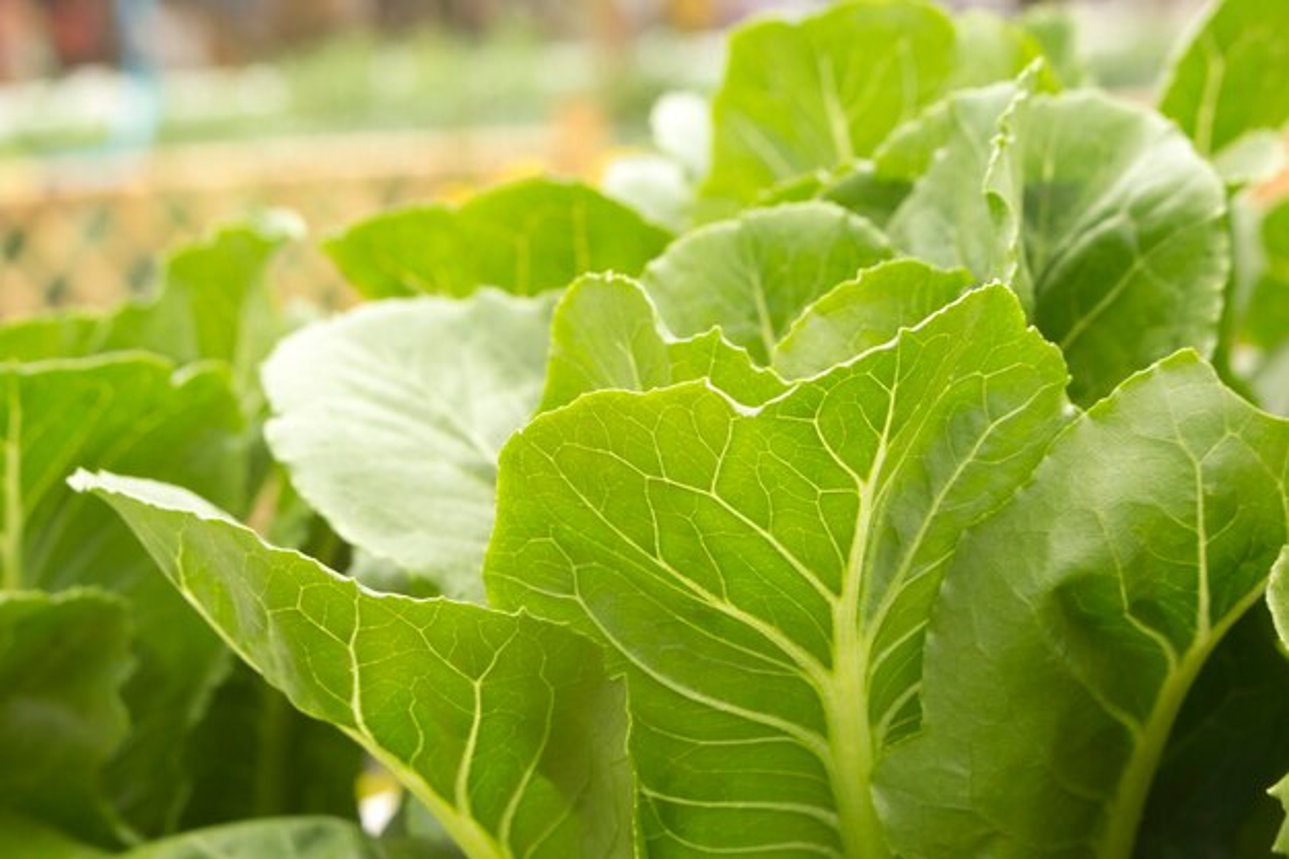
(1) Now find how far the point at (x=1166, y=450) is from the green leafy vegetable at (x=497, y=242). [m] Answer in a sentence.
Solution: The distance from the green leafy vegetable at (x=497, y=242) to the point at (x=1166, y=450) is 0.300 m.
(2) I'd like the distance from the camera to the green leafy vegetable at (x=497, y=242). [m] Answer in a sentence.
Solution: From where the picture was taken, the green leafy vegetable at (x=497, y=242) is about 0.926 m away.
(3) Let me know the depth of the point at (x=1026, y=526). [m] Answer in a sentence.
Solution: From the viewpoint of this photo, the point at (x=1026, y=526) is 0.718 m away.
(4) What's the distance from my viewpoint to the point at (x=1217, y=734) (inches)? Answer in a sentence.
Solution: From the viewpoint of this photo, the point at (x=1217, y=734) is 31.1 in away.
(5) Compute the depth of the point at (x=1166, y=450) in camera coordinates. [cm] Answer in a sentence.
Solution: The point at (x=1166, y=450) sits 71.2 cm from the camera.
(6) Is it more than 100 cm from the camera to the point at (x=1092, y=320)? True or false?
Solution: False
